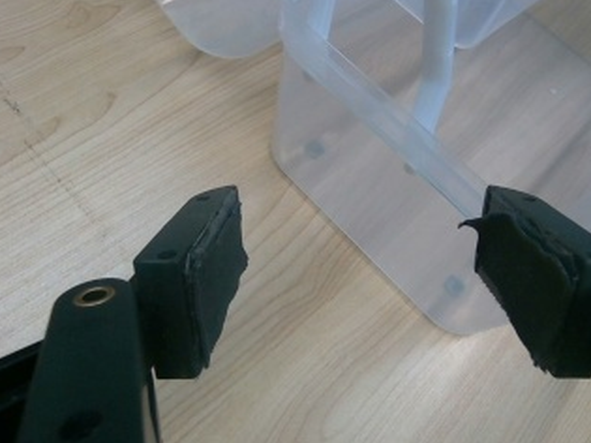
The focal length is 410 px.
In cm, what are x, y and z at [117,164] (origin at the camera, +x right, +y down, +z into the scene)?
(-10.0, -3.2, 23.9)

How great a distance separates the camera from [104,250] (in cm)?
21.8

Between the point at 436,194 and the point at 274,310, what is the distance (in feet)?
0.342

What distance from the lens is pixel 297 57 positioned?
0.553 feet

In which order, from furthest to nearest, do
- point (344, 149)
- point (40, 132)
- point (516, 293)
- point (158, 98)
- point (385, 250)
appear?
1. point (158, 98)
2. point (40, 132)
3. point (385, 250)
4. point (344, 149)
5. point (516, 293)

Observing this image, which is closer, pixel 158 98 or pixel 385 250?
pixel 385 250

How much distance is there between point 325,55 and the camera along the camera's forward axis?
15.8 cm

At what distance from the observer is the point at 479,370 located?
217 mm

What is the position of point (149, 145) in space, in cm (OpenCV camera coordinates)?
(-8.5, -4.5, 24.7)

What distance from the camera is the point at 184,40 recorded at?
0.286 meters

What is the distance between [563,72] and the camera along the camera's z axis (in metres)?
0.339

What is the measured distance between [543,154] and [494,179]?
5.6 cm

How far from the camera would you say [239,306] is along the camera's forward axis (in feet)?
0.705

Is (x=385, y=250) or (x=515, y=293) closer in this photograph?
(x=515, y=293)

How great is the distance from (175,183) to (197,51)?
10.3cm

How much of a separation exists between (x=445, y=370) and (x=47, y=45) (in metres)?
0.307

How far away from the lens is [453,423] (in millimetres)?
204

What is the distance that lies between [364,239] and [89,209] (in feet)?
0.488

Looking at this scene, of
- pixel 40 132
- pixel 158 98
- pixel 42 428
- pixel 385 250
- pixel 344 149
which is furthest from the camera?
pixel 158 98

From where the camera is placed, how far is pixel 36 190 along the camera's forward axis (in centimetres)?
22.6

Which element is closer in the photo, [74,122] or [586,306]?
[586,306]

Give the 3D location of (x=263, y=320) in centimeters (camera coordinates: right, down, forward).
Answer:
(-1.6, 5.1, 21.4)

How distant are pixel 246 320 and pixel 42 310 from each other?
95 millimetres
